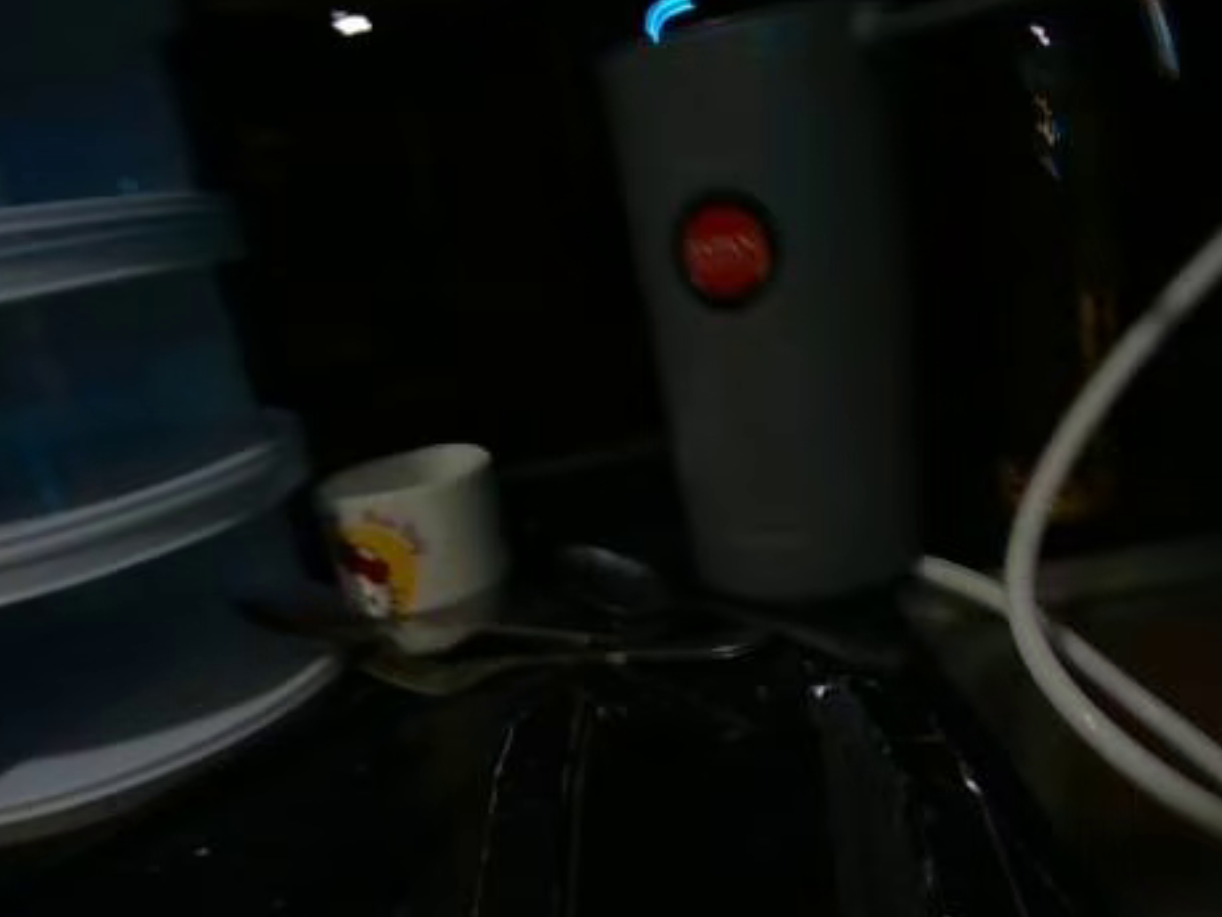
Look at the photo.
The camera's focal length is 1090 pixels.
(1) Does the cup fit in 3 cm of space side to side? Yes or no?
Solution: No
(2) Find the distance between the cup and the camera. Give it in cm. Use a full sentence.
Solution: The z-distance from the camera to the cup is 47.4 cm.
